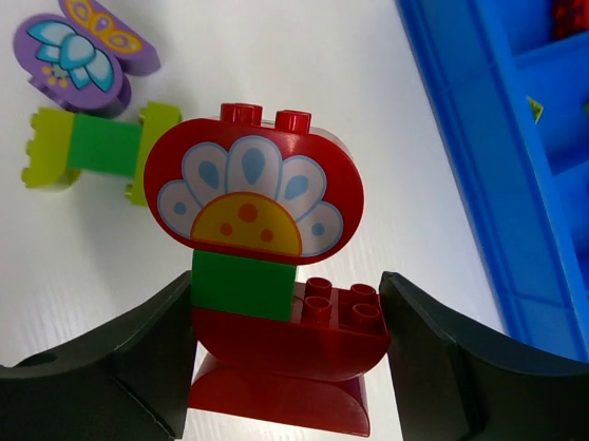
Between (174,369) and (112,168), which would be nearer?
(174,369)

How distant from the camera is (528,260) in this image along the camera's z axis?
0.28 meters

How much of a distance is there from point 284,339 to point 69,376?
0.233ft

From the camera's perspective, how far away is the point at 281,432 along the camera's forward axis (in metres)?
0.29

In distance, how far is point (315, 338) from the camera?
125 mm

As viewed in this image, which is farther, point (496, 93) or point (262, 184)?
point (496, 93)

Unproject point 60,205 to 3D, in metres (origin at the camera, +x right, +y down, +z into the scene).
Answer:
(-0.150, -0.010, 0.266)

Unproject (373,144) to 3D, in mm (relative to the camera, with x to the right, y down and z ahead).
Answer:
(59, -57, 309)

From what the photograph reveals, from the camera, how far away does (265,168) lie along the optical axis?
113 mm

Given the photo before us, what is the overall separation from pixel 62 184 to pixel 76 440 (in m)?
0.23

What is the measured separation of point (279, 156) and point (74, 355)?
6.6 cm

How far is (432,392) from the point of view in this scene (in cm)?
9.3

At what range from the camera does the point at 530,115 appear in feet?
0.78

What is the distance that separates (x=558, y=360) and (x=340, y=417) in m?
0.08

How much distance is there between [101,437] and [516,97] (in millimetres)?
257

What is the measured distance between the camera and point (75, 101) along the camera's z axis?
241 millimetres

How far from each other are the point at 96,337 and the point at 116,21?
220mm

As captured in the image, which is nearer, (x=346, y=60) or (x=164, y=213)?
(x=164, y=213)

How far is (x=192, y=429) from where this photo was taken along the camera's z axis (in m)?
0.28

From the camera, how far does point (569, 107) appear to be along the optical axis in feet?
1.11

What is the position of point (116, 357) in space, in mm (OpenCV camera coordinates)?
(-34, 26, 78)

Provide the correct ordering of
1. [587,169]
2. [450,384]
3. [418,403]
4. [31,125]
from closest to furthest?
[450,384]
[418,403]
[31,125]
[587,169]

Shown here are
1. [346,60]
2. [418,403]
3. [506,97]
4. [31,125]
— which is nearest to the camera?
[418,403]
